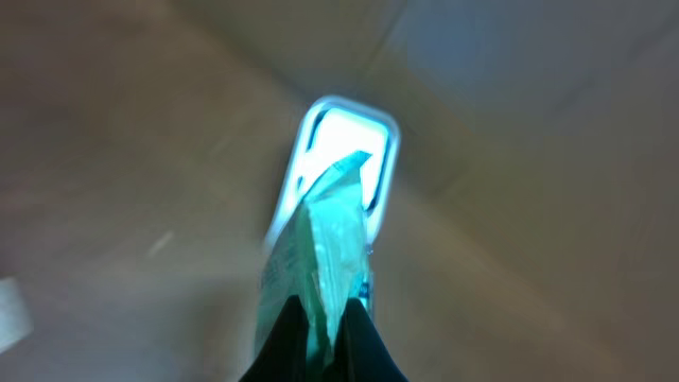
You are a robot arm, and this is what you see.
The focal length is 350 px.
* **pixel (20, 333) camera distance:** 0.234 m
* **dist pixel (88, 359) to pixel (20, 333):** 0.047 m
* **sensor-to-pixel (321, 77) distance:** 0.378 m
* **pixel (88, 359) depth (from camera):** 0.242 m
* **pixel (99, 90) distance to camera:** 0.326 m
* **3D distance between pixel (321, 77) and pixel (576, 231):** 0.308 m
